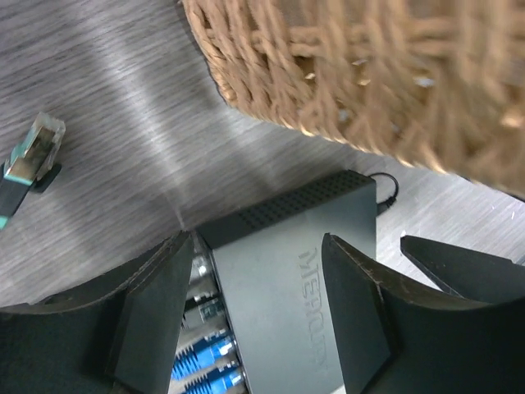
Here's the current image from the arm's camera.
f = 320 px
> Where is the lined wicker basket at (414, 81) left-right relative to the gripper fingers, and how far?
right by 3.2 cm
